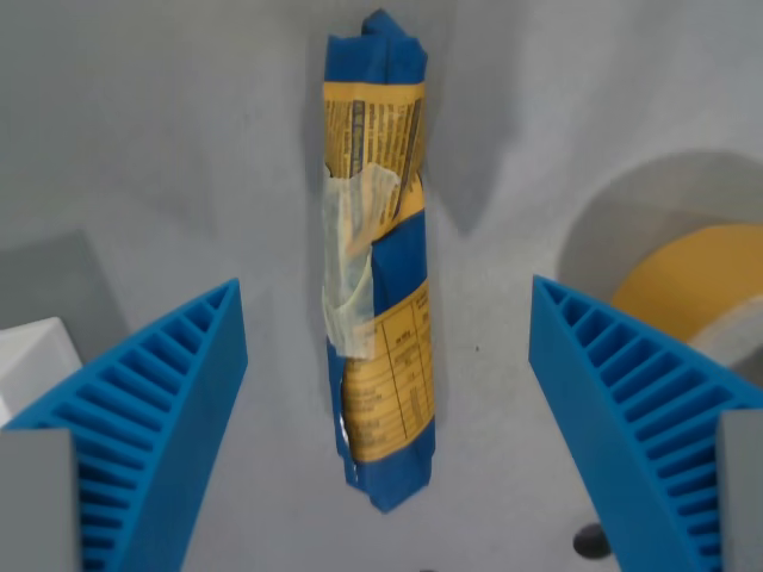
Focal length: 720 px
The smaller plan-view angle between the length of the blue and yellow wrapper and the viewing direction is 3°.
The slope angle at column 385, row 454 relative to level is 23°.
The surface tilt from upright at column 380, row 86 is 83°.
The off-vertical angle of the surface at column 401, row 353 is 43°.
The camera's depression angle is 68°.
